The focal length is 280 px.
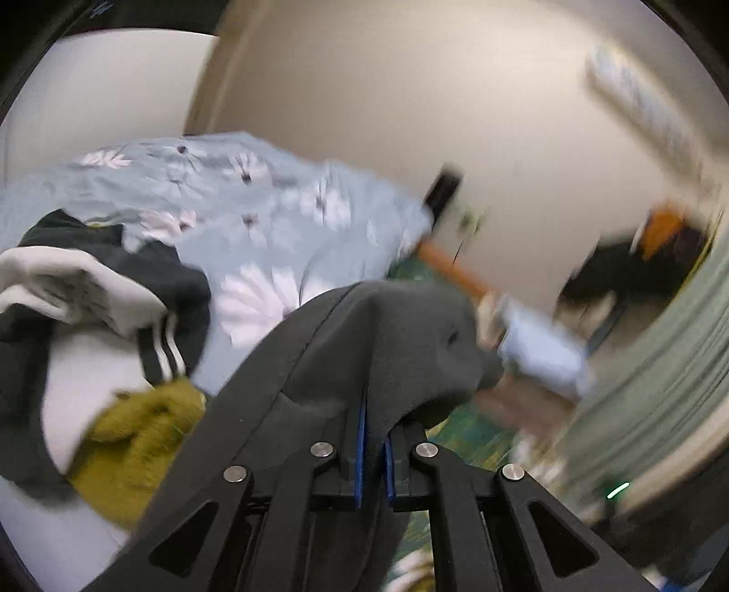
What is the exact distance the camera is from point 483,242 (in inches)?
69.64

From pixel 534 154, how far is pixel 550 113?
322 mm

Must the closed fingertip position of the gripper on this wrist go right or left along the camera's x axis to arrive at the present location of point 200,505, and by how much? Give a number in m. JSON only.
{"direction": "left", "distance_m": 0.039}

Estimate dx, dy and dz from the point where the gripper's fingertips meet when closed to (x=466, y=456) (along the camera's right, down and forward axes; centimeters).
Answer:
(14.9, 17.4, 24.4)

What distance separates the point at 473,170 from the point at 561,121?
729 millimetres

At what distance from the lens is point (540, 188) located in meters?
1.402

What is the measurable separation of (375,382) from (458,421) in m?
0.385

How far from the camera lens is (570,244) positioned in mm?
1495

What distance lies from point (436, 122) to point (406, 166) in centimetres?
38.4

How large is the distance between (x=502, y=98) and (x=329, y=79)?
1235 millimetres

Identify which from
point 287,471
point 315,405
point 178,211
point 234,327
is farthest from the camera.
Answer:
point 178,211

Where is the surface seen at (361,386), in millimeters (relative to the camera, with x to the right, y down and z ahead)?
(-2, 24, 98)

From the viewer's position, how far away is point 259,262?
39.5 centimetres

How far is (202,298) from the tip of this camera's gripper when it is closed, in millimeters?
253

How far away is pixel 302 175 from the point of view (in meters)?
0.667

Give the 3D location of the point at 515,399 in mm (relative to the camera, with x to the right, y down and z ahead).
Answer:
(301, 164, 504)

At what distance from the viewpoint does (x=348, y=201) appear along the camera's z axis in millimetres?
659

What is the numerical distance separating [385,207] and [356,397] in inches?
26.07

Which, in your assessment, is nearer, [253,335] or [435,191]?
[253,335]

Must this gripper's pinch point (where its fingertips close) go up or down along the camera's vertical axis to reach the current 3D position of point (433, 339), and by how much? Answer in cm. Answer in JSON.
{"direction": "up", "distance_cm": 2.7}

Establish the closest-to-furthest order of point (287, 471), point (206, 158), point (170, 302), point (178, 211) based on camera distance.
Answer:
1. point (287, 471)
2. point (170, 302)
3. point (178, 211)
4. point (206, 158)

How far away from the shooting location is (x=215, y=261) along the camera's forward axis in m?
0.362

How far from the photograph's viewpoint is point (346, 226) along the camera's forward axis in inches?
22.51

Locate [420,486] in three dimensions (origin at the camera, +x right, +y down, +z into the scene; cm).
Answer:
(1.4, 4.4, 6.4)

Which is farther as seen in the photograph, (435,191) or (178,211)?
(435,191)

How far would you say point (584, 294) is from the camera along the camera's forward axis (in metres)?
1.246
